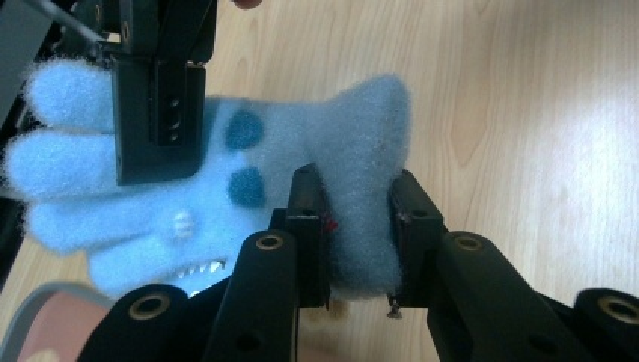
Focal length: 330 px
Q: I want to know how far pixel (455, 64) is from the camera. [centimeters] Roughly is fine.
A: 25 cm
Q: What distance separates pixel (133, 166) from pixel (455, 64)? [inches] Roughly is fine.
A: 9 in
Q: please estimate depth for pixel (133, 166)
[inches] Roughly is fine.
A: 4 in
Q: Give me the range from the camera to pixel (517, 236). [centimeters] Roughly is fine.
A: 20 cm
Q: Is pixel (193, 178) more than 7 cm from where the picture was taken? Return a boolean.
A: true
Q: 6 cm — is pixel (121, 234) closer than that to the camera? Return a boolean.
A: false
